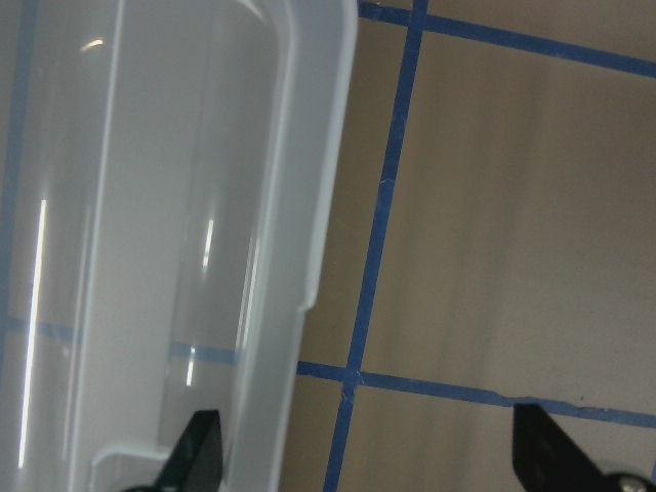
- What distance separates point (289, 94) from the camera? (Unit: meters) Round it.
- 0.31m.
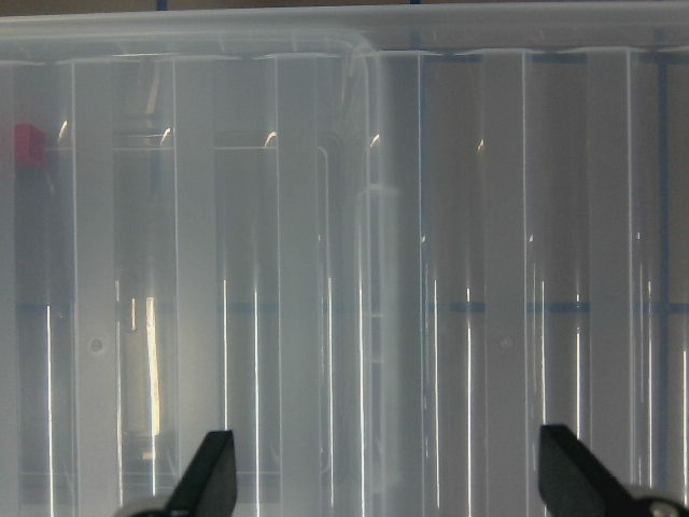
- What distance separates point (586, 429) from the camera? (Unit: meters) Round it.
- 0.48m.
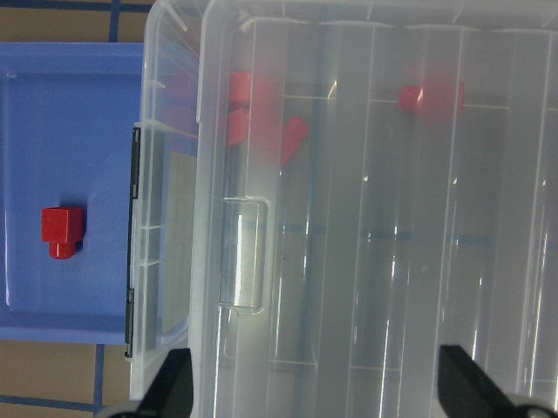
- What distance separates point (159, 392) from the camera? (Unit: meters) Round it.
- 0.12m.
